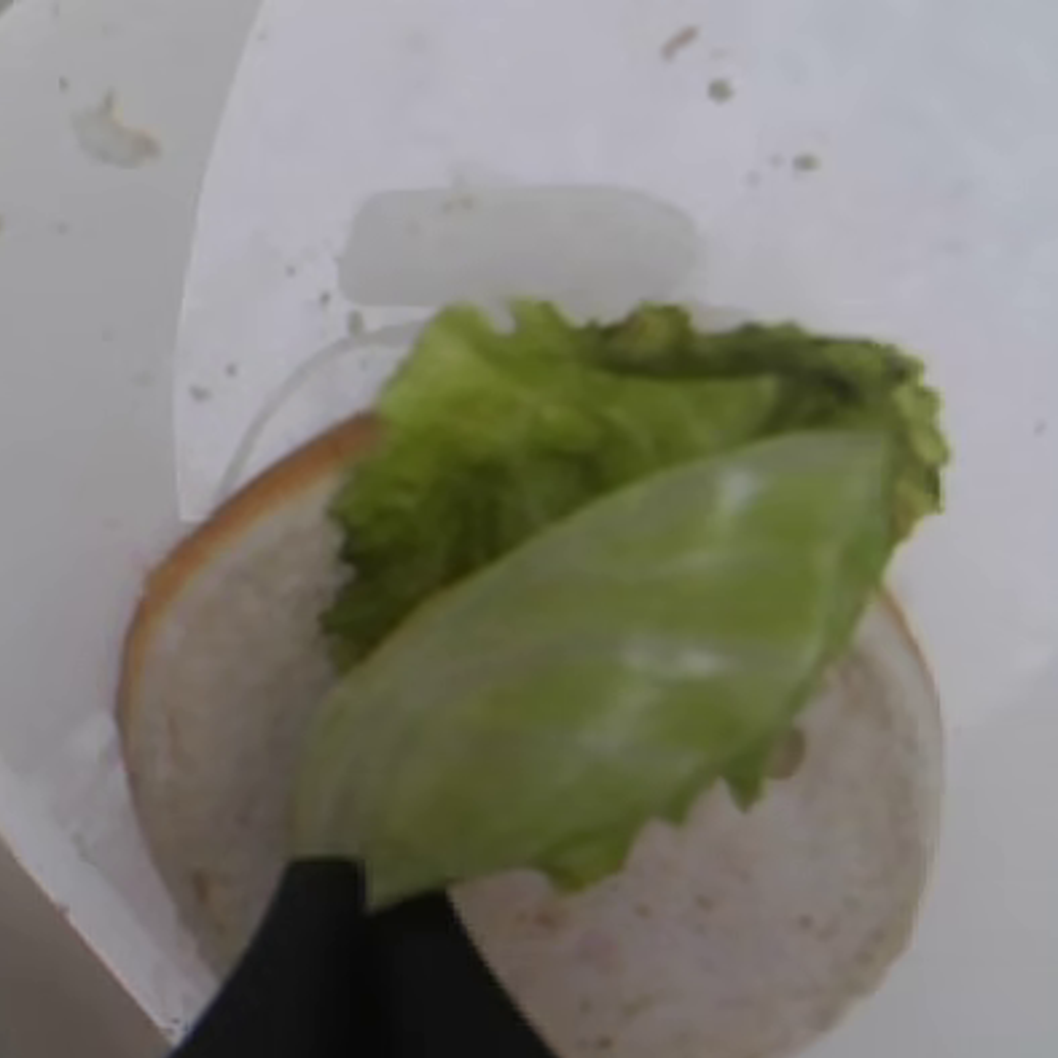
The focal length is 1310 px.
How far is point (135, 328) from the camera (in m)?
0.157
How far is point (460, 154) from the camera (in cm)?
14.8
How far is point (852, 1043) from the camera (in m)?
0.169
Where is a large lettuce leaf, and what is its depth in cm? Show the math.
Location: (624, 664)
Endpoints: (532, 538), (689, 804)
Size in pixels = √((689 - 532)² + (804 - 538)²) = 309 px
True size ≈ 2.7 cm
Depth = focal length × true size / size in pixels = 1310 × 2.7 / 309 = 11.4 cm
